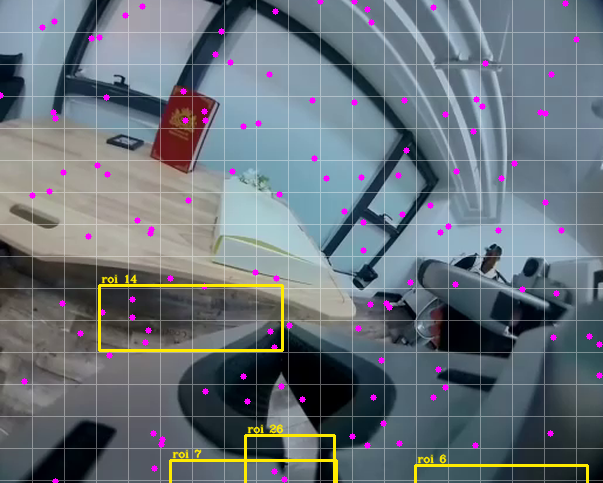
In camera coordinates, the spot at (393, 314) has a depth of 7.8 feet.
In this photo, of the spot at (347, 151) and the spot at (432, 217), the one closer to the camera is the spot at (347, 151).
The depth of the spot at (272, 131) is 3.6 feet.
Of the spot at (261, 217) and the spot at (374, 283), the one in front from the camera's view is the spot at (261, 217).
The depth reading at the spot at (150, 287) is 2.6 feet.
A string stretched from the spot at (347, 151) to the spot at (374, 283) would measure 5.5 feet.
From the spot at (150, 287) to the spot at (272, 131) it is 4.2 feet.
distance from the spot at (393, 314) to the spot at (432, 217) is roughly 4.7 feet
